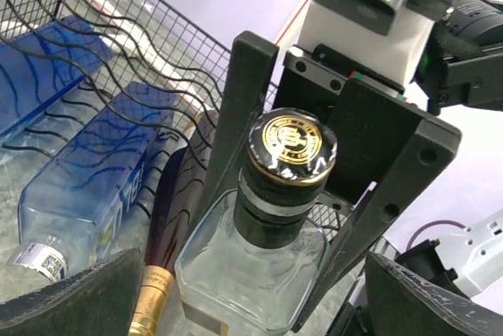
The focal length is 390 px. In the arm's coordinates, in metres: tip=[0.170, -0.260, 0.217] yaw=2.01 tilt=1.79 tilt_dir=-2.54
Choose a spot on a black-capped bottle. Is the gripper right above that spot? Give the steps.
Black-capped bottle: pixel (284, 247)
Where the gripper would land: (252, 259)
Gap right in the picture ≈ 0.012 m
Gap up in the picture ≈ 0.011 m
Picture right, in the arm's axes = (cos(yaw), sin(yaw)) = (cos(2.01), sin(2.01)) = (-0.425, 0.905)
Picture up, in the arm's axes = (-sin(yaw), cos(yaw)) = (-0.905, -0.425)
Move = gap right * picture right + gap up * picture up = 0.012 * (-0.425, 0.905) + 0.011 * (-0.905, -0.425) = (-0.015, 0.006) m
New position = tip + move = (0.170, -0.260) + (-0.015, 0.006) = (0.155, -0.254) m
Distance to move = sqrt((-0.015)^2 + 0.006^2) = 0.016 m
Lined up (within 0.02 m)? 0.016 < 0.02, so yes
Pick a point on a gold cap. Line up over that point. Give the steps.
Gold cap: pixel (157, 282)
Where the gripper would land: (252, 259)
Gap right in the picture ≈ 0.005 m (measured parallel to the ground, though from here the point appears left of the landing spot)
Gap up in the picture ≈ 0.107 m (measured parallel to the ground, though from here the point appears below the landing spot)
Picture right, in the arm's axes = (cos(yaw), sin(yaw)) = (cos(2.01), sin(2.01)) = (-0.425, 0.905)
Picture up, in the arm's axes = (-sin(yaw), cos(yaw)) = (-0.905, -0.425)
Move = gap right * picture right + gap up * picture up = 0.005 * (-0.425, 0.905) + 0.107 * (-0.905, -0.425) = (-0.099, -0.041) m
New position = tip + move = (0.170, -0.260) + (-0.099, -0.041) = (0.071, -0.301) m
Distance to move = sqrt((-0.099)^2 + (-0.041)^2) = 0.107 m
Lined up before the move (within 0.02 m)? 0.107 >= 0.02, so no
